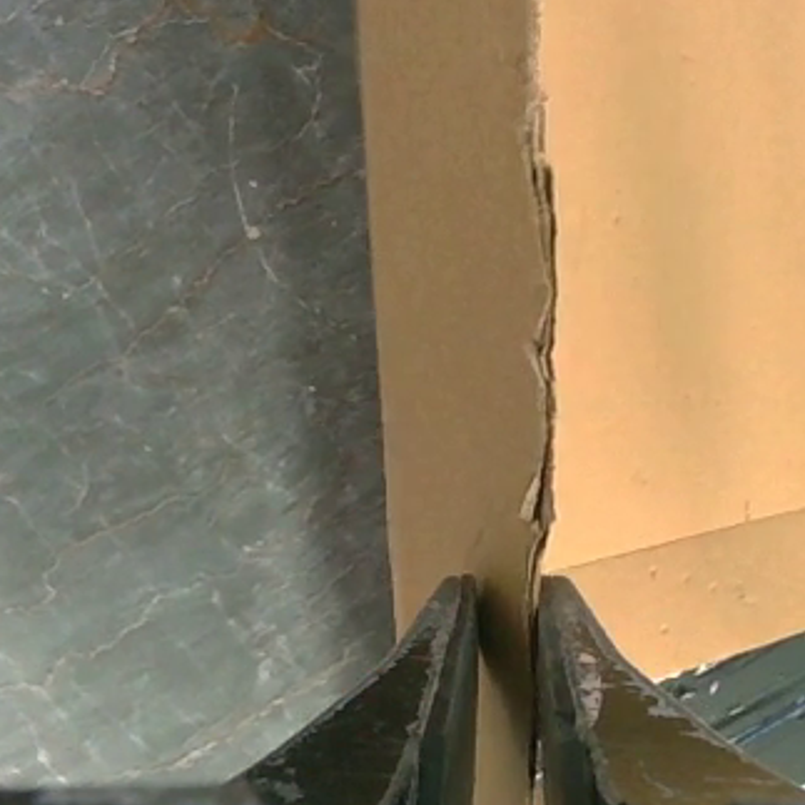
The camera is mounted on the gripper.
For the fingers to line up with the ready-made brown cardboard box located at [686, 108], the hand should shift 2.9 inches right.
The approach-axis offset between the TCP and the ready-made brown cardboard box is 10.6 inches.
